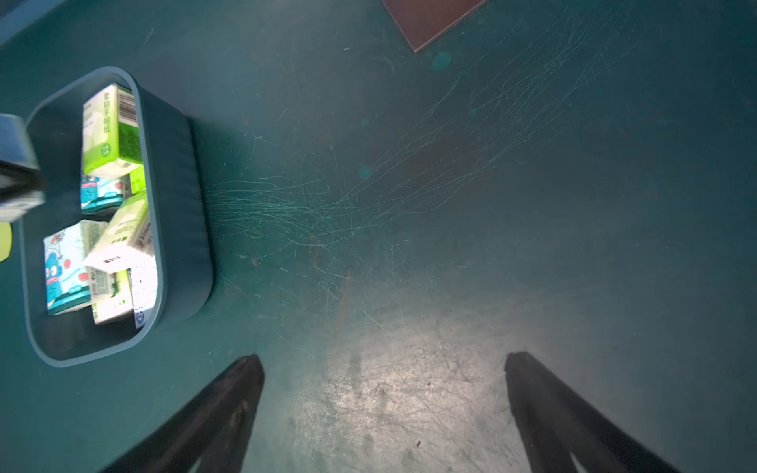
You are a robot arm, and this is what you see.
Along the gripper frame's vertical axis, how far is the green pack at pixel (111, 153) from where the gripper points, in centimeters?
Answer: 3.2 centimeters up
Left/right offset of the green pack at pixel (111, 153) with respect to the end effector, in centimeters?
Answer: 25.5 centimeters to the left
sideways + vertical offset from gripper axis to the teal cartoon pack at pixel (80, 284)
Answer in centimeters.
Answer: 28.2 centimeters to the left, then 7.0 centimeters down
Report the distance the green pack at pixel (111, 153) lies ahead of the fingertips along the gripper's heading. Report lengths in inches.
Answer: approx. 7.4 inches
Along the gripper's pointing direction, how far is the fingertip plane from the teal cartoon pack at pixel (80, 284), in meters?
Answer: approx. 0.135 meters
